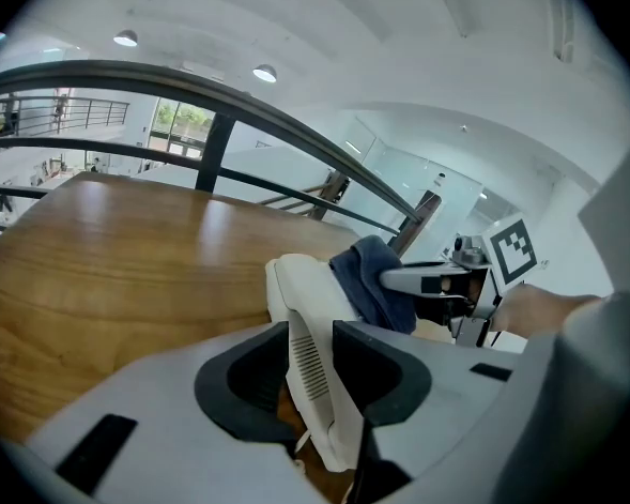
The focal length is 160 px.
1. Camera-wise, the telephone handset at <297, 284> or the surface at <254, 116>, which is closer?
telephone handset at <297, 284>
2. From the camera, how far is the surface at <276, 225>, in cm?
45.6
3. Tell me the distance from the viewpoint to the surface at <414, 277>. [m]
0.164
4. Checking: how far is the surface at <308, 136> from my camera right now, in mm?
476
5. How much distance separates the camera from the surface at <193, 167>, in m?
0.393
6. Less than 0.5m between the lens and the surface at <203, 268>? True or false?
true
